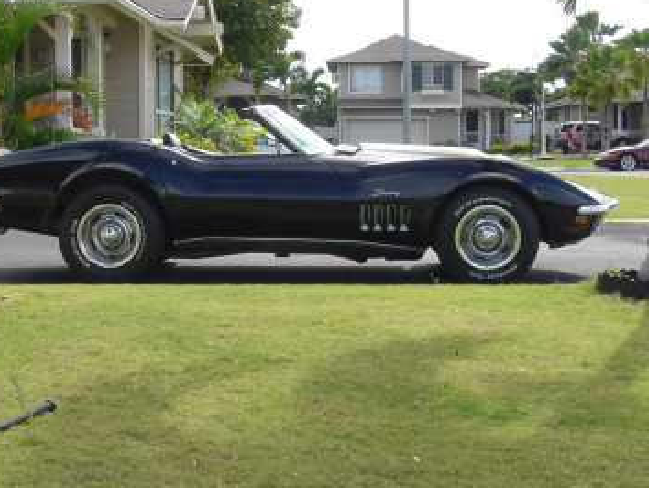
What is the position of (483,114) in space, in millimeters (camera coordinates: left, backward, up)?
(-9297, -65281, 7601)

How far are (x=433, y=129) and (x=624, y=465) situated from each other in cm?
5805

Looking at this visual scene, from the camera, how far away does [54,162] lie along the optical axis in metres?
8.17

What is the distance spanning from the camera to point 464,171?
8179 mm

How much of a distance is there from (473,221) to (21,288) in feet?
10.8

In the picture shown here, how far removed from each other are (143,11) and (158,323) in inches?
574

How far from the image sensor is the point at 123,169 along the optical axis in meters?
8.06

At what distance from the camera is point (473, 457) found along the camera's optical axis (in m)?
3.90

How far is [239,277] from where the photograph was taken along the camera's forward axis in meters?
8.70

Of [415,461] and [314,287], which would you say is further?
[314,287]

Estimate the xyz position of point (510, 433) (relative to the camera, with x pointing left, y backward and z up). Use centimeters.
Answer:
(-69, -414, -71)

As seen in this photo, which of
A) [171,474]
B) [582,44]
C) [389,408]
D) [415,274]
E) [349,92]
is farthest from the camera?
[582,44]

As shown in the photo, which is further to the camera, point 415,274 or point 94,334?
point 415,274

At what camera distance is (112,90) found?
21579 millimetres

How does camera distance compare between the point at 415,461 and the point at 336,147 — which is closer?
the point at 415,461

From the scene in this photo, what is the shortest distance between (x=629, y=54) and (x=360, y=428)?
54.7 m

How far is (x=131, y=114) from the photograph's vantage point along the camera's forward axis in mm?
21507

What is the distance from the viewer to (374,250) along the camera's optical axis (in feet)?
26.8

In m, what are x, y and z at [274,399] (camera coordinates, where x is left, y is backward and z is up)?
(0.21, -4.51, -0.63)

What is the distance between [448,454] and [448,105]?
55755 mm

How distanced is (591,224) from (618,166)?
3158 cm

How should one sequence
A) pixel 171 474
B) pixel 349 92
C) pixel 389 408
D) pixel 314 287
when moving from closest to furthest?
pixel 171 474 → pixel 389 408 → pixel 314 287 → pixel 349 92

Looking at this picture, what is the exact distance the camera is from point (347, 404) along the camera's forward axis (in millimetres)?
4455
